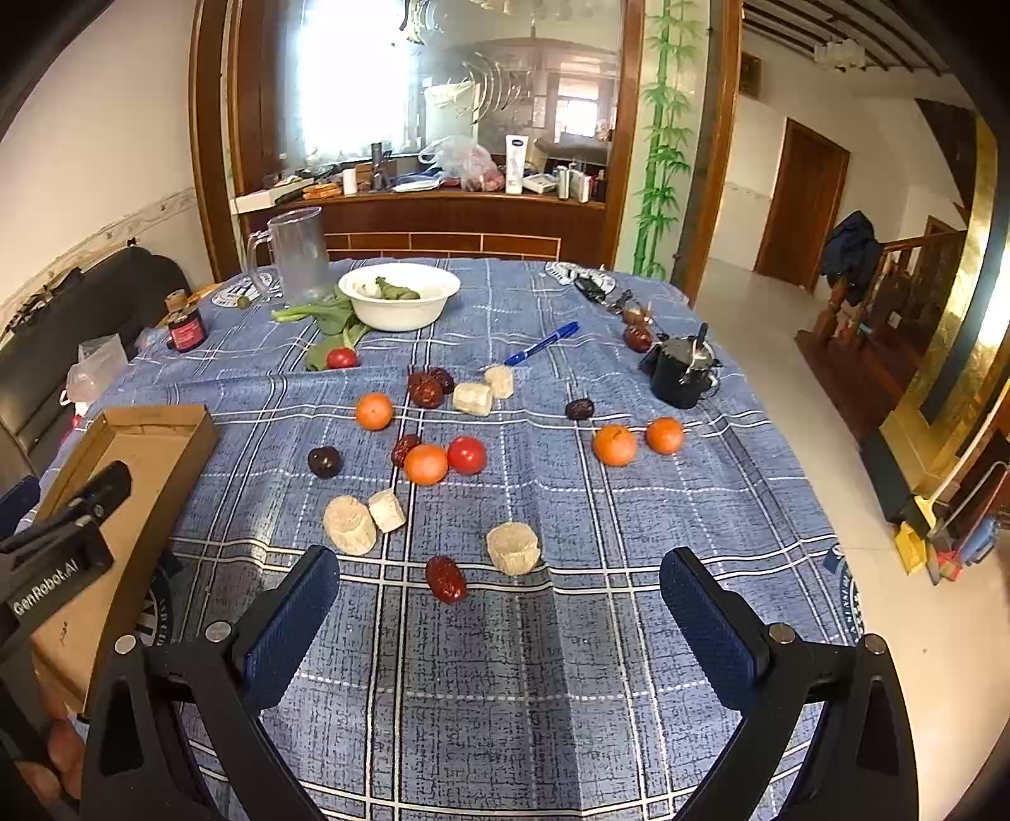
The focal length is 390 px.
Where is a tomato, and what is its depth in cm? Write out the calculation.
Position in the image: (468, 457)
Edge pixels: (467, 436), (467, 475)
Size in the image = 475 - 436 = 39 px
True size ≈ 2.9 cm
Depth = focal length * true size / size in the image = 390 * 2.9 / 39 = 29.0 cm
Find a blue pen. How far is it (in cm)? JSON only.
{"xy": [569, 329], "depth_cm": 47.1}
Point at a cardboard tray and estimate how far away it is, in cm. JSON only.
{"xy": [166, 446], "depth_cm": 29.5}
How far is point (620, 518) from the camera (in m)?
0.28
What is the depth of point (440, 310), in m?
0.46
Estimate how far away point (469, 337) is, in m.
0.45
